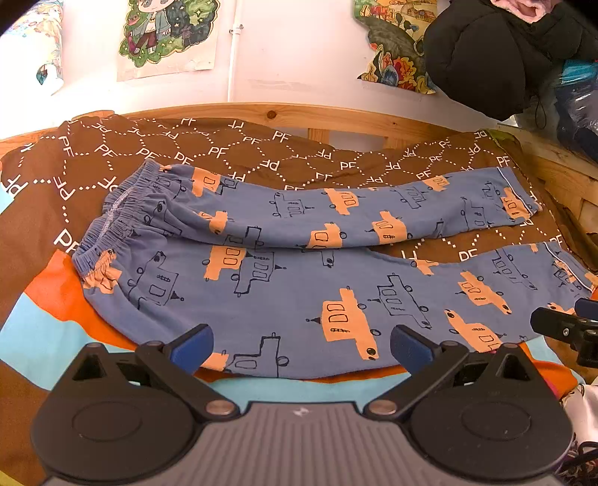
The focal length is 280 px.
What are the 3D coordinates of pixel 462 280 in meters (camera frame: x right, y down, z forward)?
(0.202, 0.026, 0.304)

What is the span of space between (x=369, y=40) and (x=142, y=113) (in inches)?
22.32

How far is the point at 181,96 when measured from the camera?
520 mm

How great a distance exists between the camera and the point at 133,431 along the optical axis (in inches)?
1.71

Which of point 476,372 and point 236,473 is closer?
point 236,473

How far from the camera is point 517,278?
290 mm

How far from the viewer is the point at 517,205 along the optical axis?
0.370 m

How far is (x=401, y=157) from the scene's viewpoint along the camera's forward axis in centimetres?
54.6

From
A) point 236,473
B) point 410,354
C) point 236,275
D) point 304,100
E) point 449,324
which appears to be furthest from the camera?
point 304,100

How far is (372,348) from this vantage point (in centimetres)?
20.4

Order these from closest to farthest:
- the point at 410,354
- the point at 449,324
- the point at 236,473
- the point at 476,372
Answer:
the point at 236,473 < the point at 476,372 < the point at 410,354 < the point at 449,324

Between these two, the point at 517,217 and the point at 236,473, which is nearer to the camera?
the point at 236,473

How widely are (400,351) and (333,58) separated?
2.211ft

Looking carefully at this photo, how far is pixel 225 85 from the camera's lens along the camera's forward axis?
1.740 ft

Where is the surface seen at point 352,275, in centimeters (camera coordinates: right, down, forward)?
(5.5, 1.8, 29.8)

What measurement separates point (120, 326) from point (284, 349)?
5.05 inches

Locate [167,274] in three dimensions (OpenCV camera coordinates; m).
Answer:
(-0.129, 0.014, 0.245)

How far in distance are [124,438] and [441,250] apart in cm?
39.6

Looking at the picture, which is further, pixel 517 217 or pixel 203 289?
pixel 517 217

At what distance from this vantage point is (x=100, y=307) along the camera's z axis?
0.577 feet

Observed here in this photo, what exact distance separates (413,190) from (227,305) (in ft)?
1.158

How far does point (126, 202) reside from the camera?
260mm

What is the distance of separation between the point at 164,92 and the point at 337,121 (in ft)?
1.358
